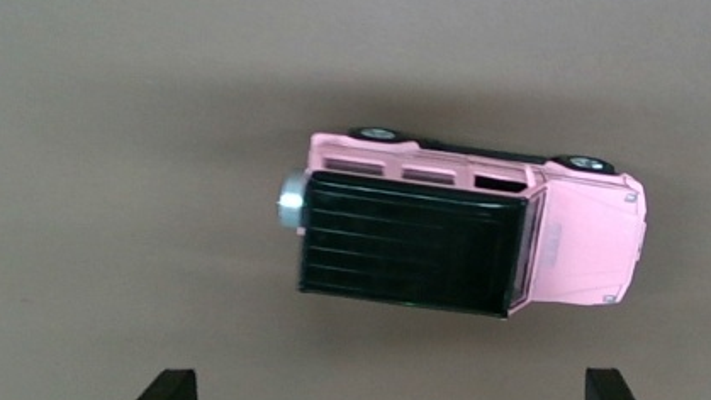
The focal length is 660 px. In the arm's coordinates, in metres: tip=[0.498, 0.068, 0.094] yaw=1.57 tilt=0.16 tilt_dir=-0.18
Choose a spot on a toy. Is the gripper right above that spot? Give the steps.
Toy: pixel (464, 241)
Going straight down, the gripper lands at: (407, 281)
Gap right in the picture ≈ 0.019 m
Gap up in the picture ≈ 0.014 m
Picture right, in the arm's axes = (cos(yaw), sin(yaw)) = (cos(1.57), sin(1.57)) = (0.001, 1.000)
Picture up, in the arm's axes = (-sin(yaw), cos(yaw)) = (-1.000, 0.001)
Move = gap right * picture right + gap up * picture up = 0.019 * (0.001, 1.000) + 0.014 * (-1.000, 0.001) = (-0.014, 0.019) m
New position = tip + move = (0.498, 0.068) + (-0.014, 0.019) = (0.484, 0.087) m
Distance to move = sqrt((-0.014)^2 + 0.019^2) = 0.024 m
Lined up (within 0.02 m)? 0.024 >= 0.02, so no
